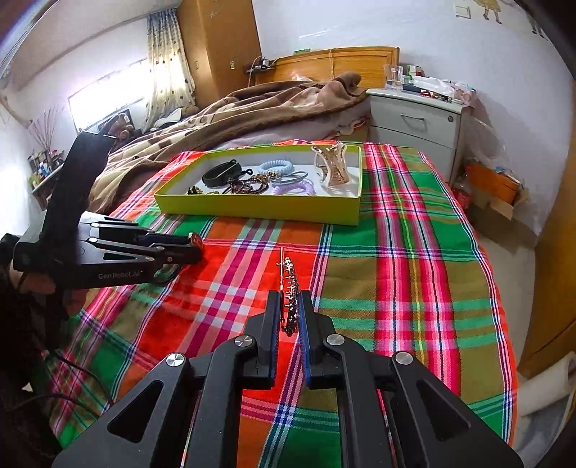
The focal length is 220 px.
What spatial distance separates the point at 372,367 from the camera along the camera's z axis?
66mm

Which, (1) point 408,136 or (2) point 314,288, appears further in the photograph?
(1) point 408,136

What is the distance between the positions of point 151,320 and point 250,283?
0.099 metres

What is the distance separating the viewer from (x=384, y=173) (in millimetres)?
285

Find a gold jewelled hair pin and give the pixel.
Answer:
(290, 284)

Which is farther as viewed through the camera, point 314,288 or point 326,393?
point 314,288

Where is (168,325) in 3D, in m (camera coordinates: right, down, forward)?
(-0.099, 0.070, 0.158)

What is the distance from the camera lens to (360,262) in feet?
0.593

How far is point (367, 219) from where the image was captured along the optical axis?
0.723 ft

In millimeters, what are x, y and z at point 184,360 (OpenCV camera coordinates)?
(-35, 41, 63)

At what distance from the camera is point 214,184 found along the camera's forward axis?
0.316m

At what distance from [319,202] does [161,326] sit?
183 mm

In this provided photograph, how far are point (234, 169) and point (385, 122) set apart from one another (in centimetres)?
74.3

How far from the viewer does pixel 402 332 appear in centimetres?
13.0

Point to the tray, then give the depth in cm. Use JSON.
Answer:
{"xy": [259, 211], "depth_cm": 23.8}

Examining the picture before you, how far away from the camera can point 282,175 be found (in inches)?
12.14

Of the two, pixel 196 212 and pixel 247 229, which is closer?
pixel 247 229

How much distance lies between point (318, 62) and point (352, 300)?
5.450 feet

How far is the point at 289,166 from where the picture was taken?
1.042 feet
